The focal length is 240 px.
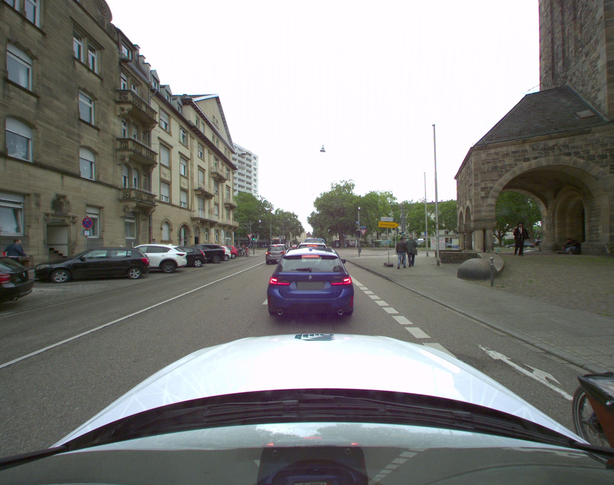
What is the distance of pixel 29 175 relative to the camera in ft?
40.6

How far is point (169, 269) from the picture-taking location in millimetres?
14053

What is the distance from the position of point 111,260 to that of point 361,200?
62644mm

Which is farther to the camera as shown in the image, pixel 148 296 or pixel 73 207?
pixel 73 207

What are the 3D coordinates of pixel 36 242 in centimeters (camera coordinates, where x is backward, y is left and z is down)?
(-1266, 1403, 1)

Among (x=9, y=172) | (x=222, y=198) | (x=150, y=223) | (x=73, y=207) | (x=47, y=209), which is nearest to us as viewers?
(x=9, y=172)

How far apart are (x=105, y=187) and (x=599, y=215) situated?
2940cm

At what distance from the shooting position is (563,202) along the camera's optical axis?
1525cm

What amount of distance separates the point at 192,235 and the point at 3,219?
17.1m

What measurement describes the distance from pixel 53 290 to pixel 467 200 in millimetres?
21457

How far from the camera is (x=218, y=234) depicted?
37.3 metres

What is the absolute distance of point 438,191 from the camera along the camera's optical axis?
43.3 ft

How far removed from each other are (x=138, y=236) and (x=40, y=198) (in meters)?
7.43

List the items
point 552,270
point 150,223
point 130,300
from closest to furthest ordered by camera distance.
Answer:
point 130,300 → point 552,270 → point 150,223

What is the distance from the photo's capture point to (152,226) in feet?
71.7

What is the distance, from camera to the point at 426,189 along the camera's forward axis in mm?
22151

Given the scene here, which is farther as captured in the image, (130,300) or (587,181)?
(587,181)

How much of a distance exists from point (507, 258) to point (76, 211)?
80.9 feet

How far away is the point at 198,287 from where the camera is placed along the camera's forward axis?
29.5ft

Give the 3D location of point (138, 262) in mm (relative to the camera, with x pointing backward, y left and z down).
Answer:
(-11718, 8135, 970)

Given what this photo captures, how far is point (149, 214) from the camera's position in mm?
20409

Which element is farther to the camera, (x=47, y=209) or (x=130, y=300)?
(x=47, y=209)

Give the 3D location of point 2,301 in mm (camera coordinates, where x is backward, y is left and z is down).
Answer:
(-5936, 7398, 1422)
